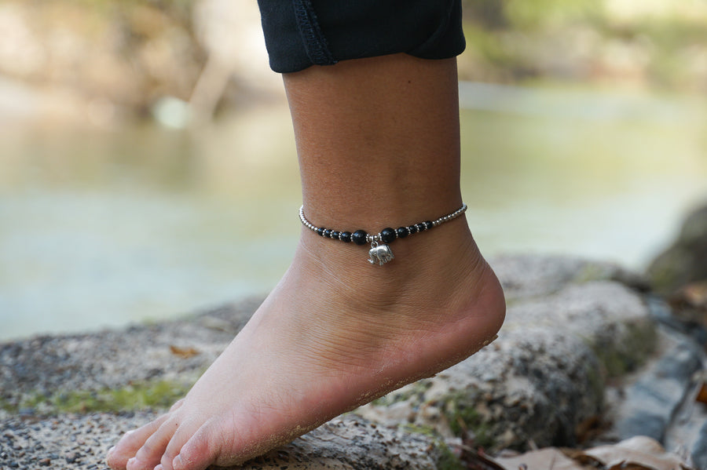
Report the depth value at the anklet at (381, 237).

~44.3 cm.

